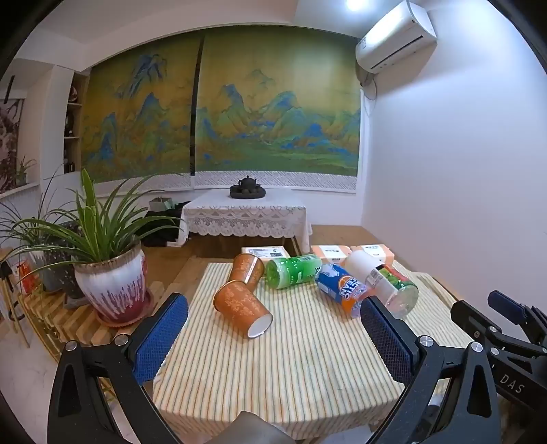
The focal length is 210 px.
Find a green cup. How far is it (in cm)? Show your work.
Location: (293, 272)
Opposite edges: (291, 257), (295, 285)
Size in the image = √((295 − 291)² + (285 − 257)²) = 28 px
True size ≈ 6.1 cm
Distance = focal length × true size / size in the image = 210 × 6.1 / 28 = 45.8 cm
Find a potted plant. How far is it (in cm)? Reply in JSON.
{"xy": [109, 283], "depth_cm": 26.5}
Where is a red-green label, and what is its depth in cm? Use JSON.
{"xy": [397, 277], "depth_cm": 34.4}
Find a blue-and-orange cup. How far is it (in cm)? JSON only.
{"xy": [344, 289], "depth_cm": 37.1}
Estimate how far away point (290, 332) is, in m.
0.333
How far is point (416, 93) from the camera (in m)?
0.918
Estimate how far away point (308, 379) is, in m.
0.239
